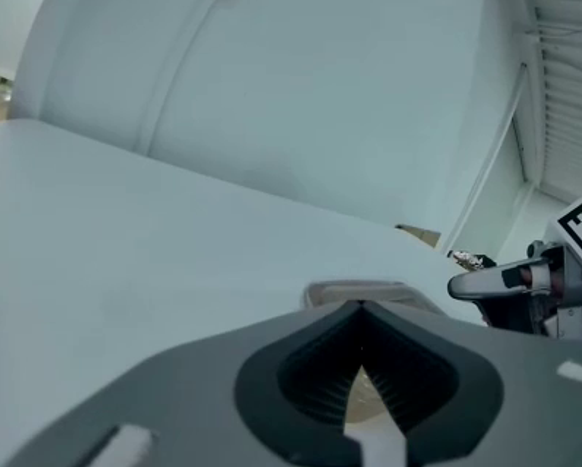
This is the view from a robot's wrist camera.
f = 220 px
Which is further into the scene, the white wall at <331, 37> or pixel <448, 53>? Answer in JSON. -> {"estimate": "pixel <448, 53>"}
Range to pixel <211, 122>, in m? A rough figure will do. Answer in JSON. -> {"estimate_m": 0.53}
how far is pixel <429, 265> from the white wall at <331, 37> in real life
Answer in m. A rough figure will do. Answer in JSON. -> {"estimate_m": 0.73}
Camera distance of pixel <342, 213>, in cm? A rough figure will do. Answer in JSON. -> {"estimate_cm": 86}
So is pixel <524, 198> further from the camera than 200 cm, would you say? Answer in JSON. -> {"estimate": true}
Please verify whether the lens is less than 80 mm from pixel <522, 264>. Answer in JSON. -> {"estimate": false}
